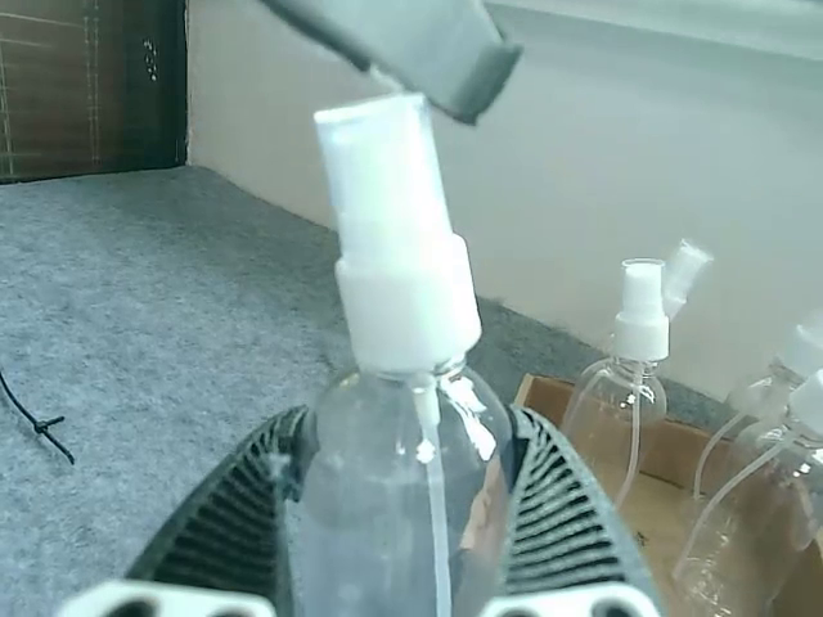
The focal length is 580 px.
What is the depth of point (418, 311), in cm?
9.9
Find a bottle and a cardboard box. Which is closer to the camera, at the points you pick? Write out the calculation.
Bottle: at (615, 414), depth ≈ 26.6 cm
Cardboard box: at (652, 510), depth ≈ 32.0 cm
Comparison: 26.6 < 32.0
Closer to the camera: bottle
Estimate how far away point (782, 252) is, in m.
0.40
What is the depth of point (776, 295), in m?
0.41
